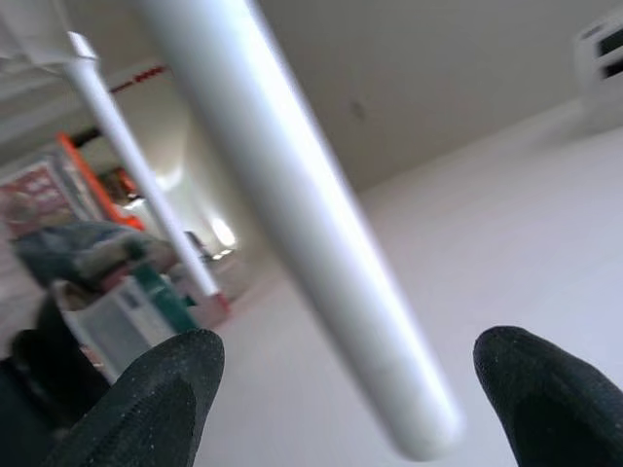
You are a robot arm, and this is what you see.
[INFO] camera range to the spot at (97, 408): 2.5 inches
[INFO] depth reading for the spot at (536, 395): 3.0 inches
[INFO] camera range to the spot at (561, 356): 2.9 inches
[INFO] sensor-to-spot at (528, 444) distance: 3.2 inches
